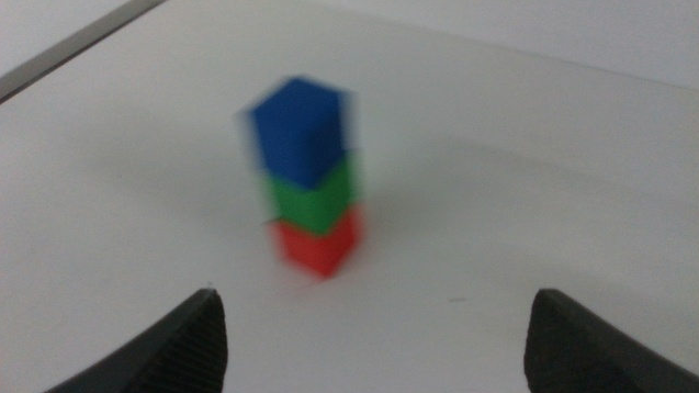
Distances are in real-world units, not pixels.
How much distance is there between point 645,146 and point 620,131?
0.029 metres

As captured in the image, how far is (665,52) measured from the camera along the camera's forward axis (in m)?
0.508

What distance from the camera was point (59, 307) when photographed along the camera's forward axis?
0.422 m

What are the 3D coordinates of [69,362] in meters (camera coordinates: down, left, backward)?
(0.129, 0.217, -0.388)

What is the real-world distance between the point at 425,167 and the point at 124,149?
32.5cm

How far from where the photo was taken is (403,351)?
36.8 centimetres

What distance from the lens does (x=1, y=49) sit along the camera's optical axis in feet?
2.239

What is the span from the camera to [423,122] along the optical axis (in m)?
0.531

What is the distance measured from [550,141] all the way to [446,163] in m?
0.108

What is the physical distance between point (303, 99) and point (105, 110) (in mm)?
373

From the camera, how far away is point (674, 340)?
0.350 metres

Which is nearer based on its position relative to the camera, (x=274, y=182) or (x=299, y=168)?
(x=299, y=168)

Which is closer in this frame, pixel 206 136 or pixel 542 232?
pixel 542 232

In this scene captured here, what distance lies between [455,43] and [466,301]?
360mm

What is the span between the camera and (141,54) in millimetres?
666

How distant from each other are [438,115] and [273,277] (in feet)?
0.824

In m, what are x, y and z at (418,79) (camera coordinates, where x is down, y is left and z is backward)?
(-0.136, -0.081, -0.580)

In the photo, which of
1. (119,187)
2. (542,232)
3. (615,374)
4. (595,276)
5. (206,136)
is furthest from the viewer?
(206,136)

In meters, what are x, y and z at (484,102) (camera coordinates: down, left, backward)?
(-0.103, -0.148, -0.544)

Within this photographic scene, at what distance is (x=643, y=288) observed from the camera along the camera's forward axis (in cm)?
38.1

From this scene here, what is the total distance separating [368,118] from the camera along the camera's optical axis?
1.780 feet

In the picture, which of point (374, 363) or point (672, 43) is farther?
point (672, 43)

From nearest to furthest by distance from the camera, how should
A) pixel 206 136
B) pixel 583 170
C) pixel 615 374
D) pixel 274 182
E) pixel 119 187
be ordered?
1. pixel 615 374
2. pixel 274 182
3. pixel 583 170
4. pixel 119 187
5. pixel 206 136
